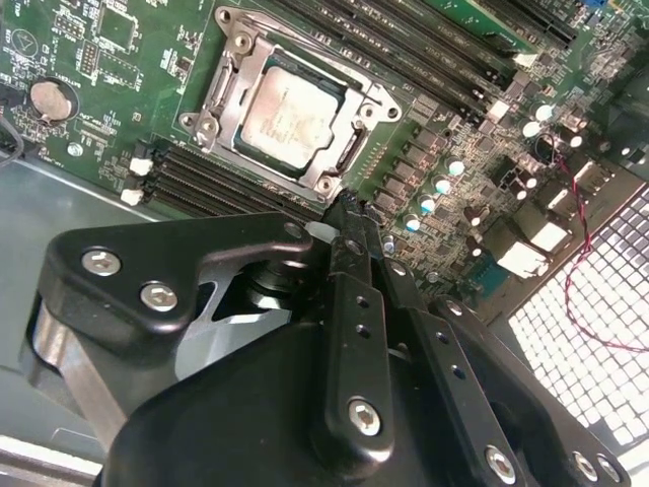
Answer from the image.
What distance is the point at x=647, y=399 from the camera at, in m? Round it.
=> The point at x=647, y=399 sits about 0.15 meters away.
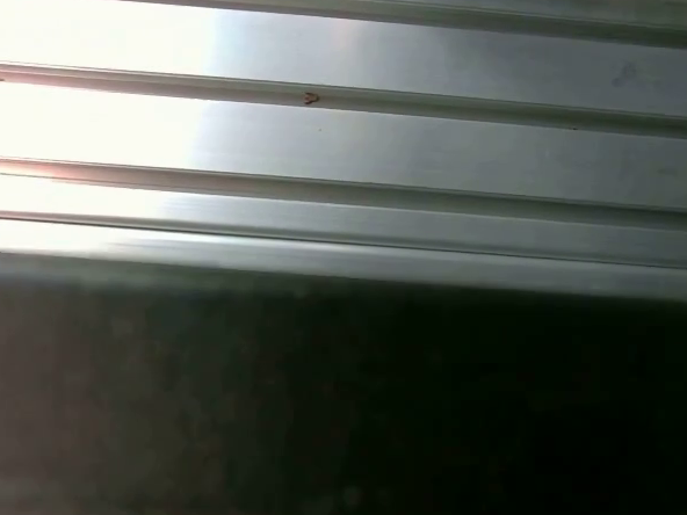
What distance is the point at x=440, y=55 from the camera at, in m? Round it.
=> The point at x=440, y=55 sits about 0.19 meters away.
